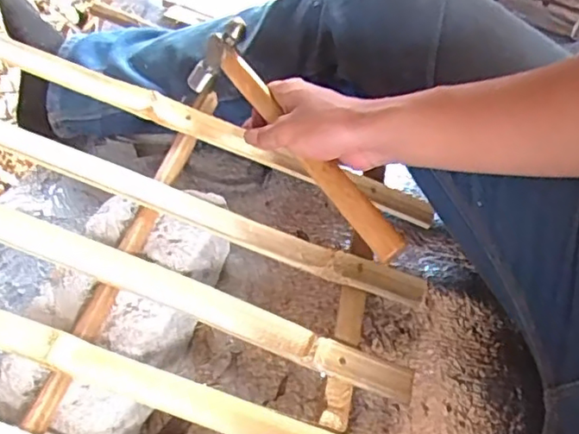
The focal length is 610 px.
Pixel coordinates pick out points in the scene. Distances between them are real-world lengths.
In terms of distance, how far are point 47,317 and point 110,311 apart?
0.165 feet

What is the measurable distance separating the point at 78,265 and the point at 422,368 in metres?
0.308

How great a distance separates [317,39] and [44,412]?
0.385m

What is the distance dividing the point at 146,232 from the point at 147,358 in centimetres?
10.5

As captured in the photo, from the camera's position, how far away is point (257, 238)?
1.723 ft

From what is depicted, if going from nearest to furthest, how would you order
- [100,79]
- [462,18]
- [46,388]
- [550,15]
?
1. [46,388]
2. [462,18]
3. [100,79]
4. [550,15]

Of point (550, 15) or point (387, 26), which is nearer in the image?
point (387, 26)

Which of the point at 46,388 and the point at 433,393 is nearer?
the point at 46,388

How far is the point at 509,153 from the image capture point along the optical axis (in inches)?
17.21

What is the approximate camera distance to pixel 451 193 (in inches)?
19.61

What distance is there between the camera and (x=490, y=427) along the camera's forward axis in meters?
0.520

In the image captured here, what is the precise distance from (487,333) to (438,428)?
97mm

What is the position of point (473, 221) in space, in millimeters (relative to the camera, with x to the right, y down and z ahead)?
(147, 3, 495)

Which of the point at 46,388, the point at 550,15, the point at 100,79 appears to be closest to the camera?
the point at 46,388

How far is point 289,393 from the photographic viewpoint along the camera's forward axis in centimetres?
54.3

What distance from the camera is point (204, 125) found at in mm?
565

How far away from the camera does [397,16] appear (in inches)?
20.70

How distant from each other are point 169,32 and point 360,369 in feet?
1.424

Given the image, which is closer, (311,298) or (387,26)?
(387,26)

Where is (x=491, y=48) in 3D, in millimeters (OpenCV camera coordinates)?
(165, -137, 501)

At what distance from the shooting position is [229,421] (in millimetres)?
449

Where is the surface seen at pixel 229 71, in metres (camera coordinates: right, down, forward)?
(-0.055, -0.132, 0.552)

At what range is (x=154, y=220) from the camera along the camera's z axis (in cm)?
52.9
